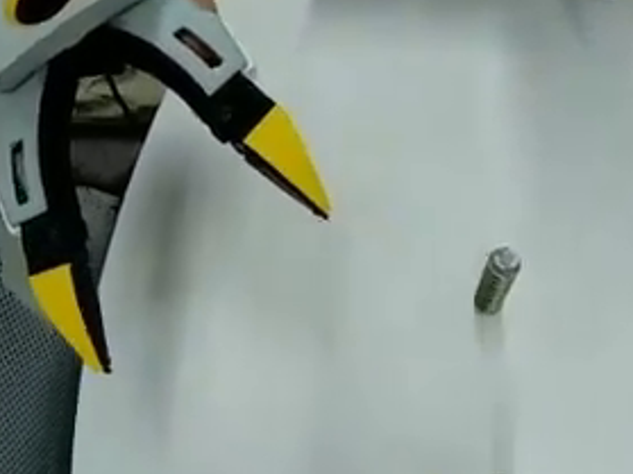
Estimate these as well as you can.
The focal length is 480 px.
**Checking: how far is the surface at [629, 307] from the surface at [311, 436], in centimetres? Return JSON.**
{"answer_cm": 19.5}

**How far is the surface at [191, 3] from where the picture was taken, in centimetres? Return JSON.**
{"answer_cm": 18.3}

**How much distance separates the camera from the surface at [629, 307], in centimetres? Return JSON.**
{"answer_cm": 23.2}

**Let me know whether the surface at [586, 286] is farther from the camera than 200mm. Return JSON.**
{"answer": true}

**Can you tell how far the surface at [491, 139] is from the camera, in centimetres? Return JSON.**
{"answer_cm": 30.3}

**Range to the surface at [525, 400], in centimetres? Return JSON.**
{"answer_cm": 22.0}

